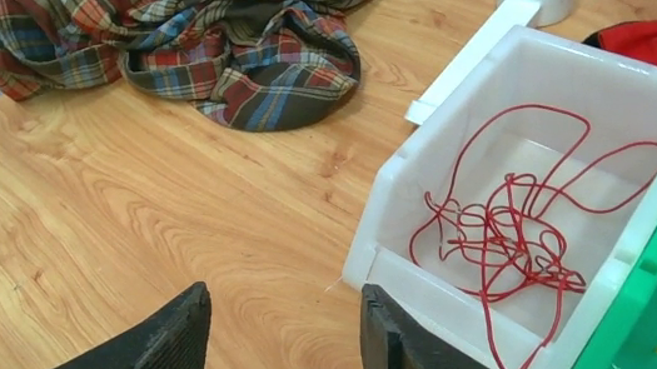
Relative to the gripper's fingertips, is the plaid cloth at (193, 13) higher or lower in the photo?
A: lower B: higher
B
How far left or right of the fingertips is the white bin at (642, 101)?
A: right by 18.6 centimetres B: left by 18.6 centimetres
A
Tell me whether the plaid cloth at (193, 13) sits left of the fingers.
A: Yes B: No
A
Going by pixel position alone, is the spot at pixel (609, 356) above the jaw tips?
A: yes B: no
B
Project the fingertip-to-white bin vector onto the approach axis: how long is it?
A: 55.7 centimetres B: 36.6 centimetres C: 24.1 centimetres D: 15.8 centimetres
D
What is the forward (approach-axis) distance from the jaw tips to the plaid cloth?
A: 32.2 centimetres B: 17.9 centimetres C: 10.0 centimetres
A
